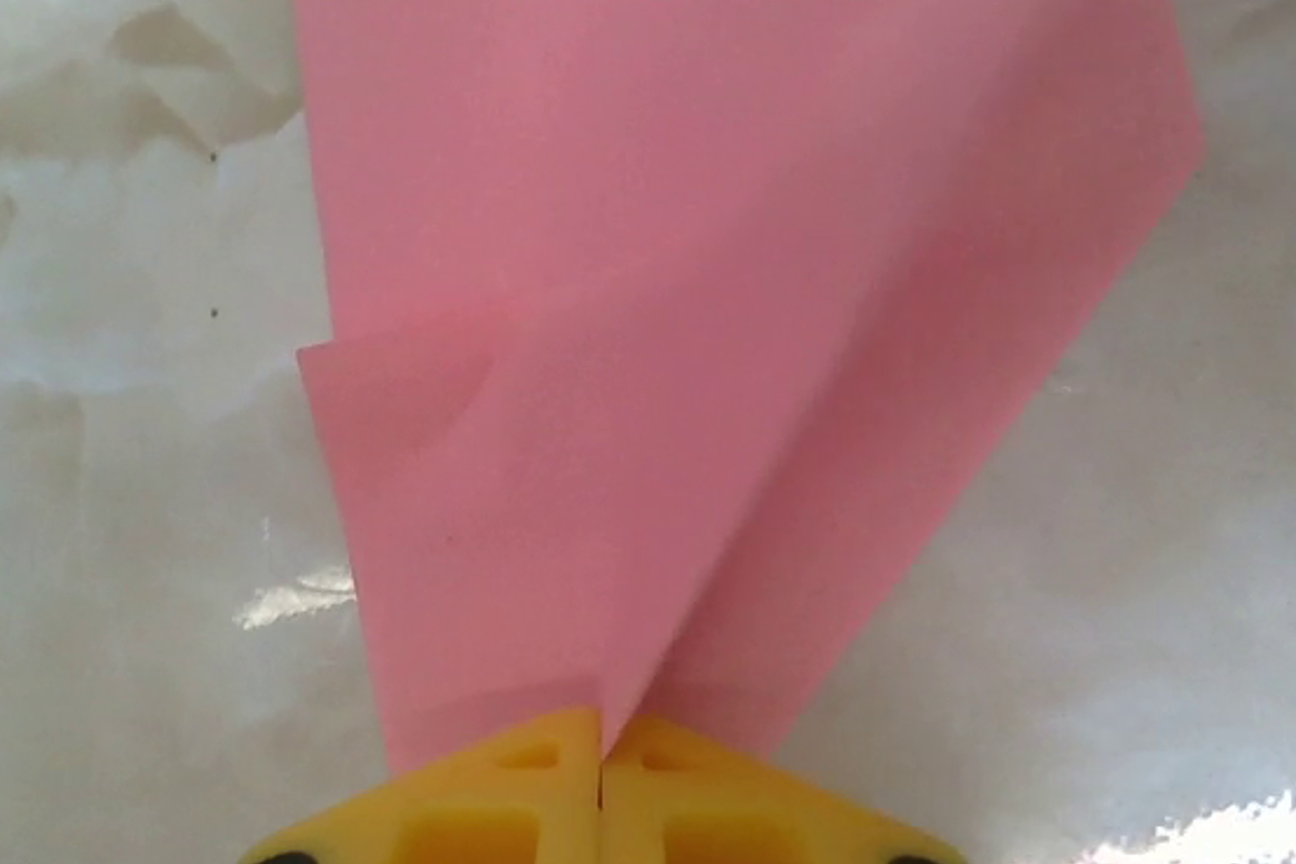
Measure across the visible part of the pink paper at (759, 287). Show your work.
Physical span ≈ 8.6 cm
Opposite edges: (331, 310), (1120, 268)
Apparent span = sqrt((1120 - 331)^2 + (310 - 268)^2) = 790 px
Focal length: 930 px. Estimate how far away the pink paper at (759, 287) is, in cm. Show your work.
Depth = focal length * physical span / apparent span = 930 * 8.6 / 790 = 10.1 cm
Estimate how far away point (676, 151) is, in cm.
10.2
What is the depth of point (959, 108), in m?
0.098
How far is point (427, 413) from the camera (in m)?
0.104
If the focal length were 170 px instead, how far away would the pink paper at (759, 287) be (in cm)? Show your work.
Depth = focal length * physical span / apparent span = 170 * 8.6 / 790 = 1.9 cm
